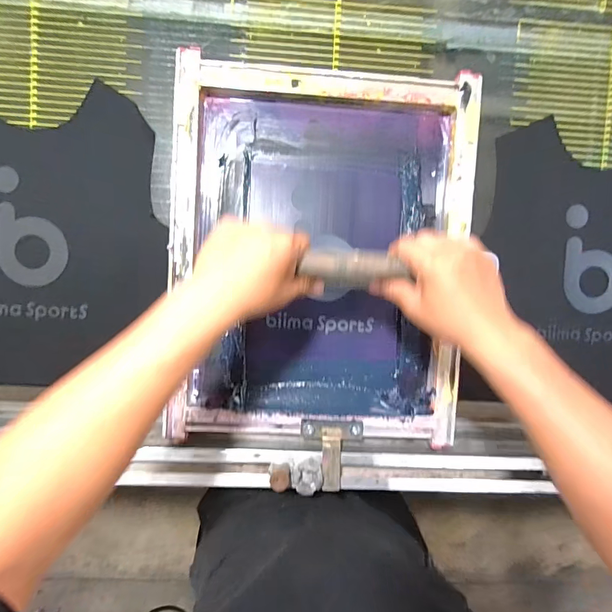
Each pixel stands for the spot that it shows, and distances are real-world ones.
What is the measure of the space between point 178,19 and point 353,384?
0.550 m

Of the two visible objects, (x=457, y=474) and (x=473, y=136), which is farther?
(x=457, y=474)

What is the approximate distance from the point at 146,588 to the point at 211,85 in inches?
70.09

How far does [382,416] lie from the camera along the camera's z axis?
508 millimetres

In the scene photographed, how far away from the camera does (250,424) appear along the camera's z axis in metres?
0.500

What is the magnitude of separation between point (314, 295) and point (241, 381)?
188 mm

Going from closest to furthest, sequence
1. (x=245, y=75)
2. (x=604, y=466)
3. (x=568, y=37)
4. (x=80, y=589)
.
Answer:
(x=604, y=466)
(x=245, y=75)
(x=568, y=37)
(x=80, y=589)

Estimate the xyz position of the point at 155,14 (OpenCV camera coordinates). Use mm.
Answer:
(-199, -386, 486)

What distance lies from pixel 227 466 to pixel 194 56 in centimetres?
54.6

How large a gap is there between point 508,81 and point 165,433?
2.234 feet

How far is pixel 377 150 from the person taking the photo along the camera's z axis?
0.508 m

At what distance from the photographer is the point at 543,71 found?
516 millimetres

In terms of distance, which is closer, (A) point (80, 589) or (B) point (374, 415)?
(B) point (374, 415)

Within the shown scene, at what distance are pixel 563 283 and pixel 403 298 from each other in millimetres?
331

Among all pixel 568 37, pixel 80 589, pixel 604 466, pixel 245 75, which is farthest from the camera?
pixel 80 589

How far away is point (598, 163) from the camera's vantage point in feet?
1.730

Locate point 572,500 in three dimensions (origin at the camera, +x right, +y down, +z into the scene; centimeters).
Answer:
(20.8, 15.2, 28.7)

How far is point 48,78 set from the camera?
482 mm

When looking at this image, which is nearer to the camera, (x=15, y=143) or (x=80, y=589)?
(x=15, y=143)

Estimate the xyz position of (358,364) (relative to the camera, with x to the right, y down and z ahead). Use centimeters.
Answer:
(7.5, 8.4, 52.6)

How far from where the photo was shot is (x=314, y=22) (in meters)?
0.499

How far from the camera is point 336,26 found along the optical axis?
1.633 ft

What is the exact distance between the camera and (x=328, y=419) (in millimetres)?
504
